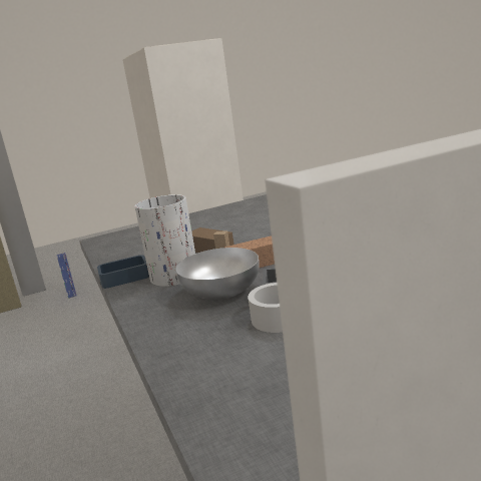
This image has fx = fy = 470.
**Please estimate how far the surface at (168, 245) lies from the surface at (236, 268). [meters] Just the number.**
0.157

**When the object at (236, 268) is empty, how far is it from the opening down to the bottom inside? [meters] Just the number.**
0.066

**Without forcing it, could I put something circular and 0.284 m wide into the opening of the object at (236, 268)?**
nope

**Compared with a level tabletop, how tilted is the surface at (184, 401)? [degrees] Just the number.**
0

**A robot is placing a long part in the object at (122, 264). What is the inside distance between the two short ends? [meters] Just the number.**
0.103

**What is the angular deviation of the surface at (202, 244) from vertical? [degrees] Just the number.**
1

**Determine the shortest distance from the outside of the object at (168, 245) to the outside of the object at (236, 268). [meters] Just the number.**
0.030

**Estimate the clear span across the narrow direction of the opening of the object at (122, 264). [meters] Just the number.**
0.067

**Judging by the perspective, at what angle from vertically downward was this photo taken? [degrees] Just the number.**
71

